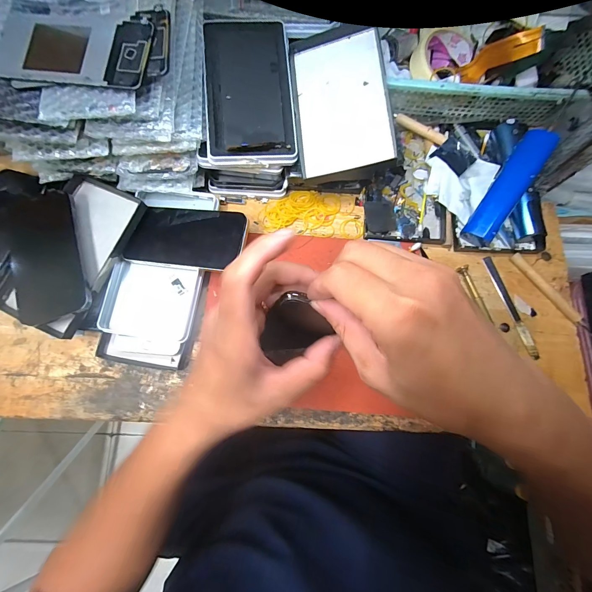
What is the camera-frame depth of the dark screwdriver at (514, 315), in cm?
36.0
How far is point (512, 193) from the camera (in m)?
0.331
